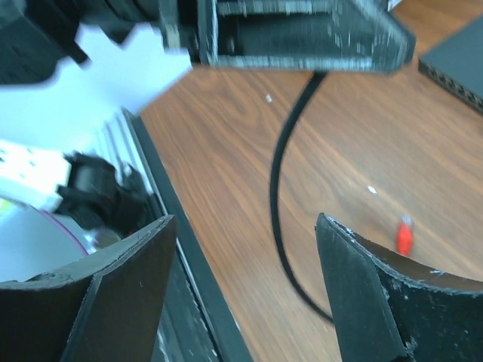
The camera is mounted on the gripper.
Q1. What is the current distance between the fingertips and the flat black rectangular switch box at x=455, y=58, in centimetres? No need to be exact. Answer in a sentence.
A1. The distance separating the flat black rectangular switch box at x=455, y=58 from the fingertips is 37 centimetres.

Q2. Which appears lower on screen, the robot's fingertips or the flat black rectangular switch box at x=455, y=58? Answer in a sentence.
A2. In the image, the robot's fingertips appear lower than the flat black rectangular switch box at x=455, y=58.

